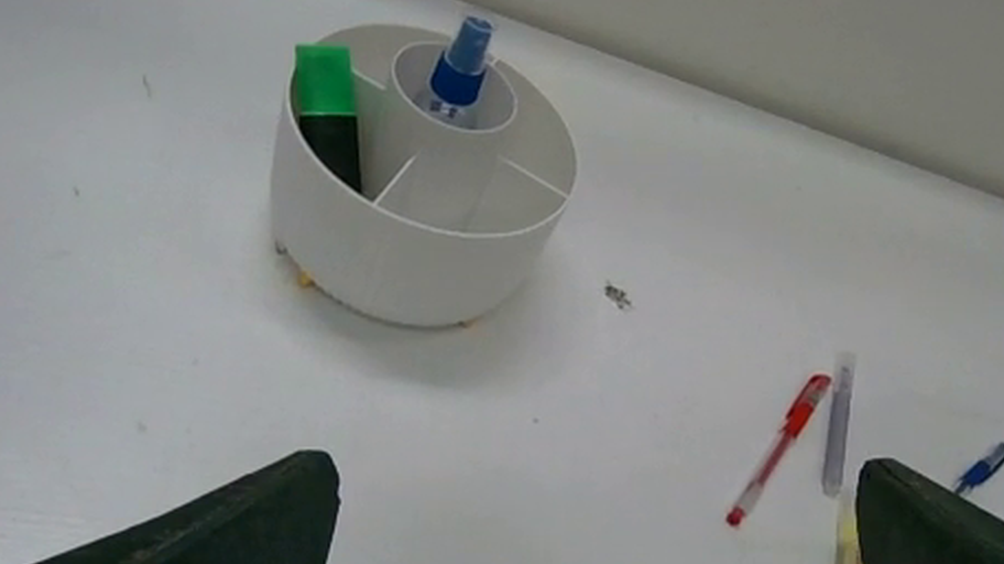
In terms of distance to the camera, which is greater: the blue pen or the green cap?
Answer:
blue pen
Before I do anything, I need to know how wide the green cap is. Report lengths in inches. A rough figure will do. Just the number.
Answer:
1
